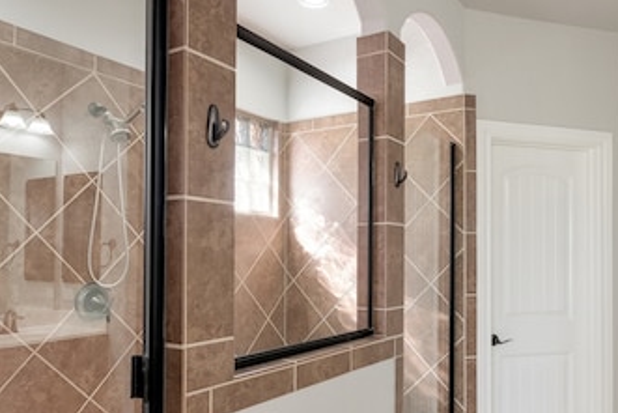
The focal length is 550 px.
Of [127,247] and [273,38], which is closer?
[127,247]

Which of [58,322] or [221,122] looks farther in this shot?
[58,322]

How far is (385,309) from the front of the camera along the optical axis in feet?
6.61

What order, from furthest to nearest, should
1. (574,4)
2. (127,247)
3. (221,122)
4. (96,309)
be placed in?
(574,4), (96,309), (127,247), (221,122)

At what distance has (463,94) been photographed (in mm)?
2863

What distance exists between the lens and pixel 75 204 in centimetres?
209

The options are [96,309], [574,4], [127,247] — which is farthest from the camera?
[574,4]

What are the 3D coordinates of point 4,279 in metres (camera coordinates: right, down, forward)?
(-1.05, 0.26, 2.02)

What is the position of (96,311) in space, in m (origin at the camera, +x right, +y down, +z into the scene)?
(-0.75, 0.38, 2.02)

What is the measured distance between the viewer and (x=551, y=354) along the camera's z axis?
9.59 feet

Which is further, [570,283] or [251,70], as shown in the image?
[570,283]

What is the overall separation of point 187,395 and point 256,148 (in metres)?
0.88

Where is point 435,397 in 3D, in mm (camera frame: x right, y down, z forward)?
(643, 962, 2670)

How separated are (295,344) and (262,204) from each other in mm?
471

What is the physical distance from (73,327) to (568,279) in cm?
250

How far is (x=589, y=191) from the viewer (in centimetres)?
303

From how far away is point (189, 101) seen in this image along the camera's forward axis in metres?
1.30

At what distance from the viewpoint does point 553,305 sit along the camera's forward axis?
2.95 meters

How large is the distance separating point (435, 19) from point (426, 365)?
1659 millimetres

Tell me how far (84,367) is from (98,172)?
0.73 metres

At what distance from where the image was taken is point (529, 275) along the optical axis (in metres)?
2.94

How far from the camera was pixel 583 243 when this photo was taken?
2988mm

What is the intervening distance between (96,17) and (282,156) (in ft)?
2.92
